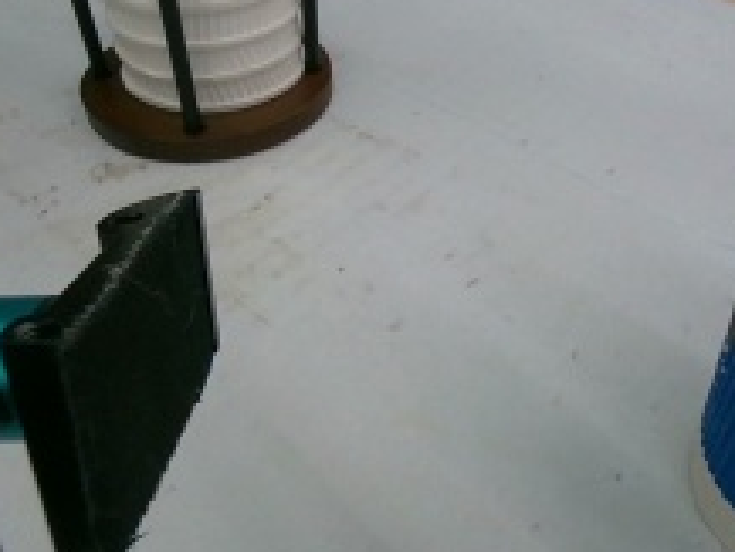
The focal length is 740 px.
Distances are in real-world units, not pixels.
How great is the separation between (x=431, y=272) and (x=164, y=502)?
0.363 feet

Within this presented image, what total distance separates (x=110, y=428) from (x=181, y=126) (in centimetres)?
23.3

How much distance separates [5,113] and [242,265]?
149 millimetres

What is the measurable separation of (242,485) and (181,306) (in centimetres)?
10.9

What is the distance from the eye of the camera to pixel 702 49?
364 millimetres

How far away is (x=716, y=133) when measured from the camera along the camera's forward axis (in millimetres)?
308

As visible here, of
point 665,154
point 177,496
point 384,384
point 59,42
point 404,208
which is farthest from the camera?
point 59,42

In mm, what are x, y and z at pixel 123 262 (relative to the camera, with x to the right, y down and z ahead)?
(-27, -2, 84)

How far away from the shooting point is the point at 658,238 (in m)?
0.26

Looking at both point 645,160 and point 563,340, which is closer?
point 563,340

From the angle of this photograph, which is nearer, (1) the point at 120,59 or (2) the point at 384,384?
(2) the point at 384,384

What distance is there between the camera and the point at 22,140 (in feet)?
1.01

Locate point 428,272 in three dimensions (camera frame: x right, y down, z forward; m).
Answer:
(0.021, -0.001, 0.249)

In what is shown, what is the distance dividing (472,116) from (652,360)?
0.14 metres

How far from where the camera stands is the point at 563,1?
1.323ft

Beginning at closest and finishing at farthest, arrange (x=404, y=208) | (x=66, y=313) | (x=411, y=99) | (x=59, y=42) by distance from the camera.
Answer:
(x=66, y=313), (x=404, y=208), (x=411, y=99), (x=59, y=42)

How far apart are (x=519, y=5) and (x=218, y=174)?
8.30 inches

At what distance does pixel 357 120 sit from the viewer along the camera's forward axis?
1.041ft

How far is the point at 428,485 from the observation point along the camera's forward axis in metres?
0.19

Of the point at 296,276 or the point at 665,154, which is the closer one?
the point at 296,276

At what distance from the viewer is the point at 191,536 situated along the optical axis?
18.4cm

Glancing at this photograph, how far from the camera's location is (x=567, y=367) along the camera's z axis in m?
0.22

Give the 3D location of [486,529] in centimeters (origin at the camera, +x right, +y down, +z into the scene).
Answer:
(3.0, 6.4, 18.3)
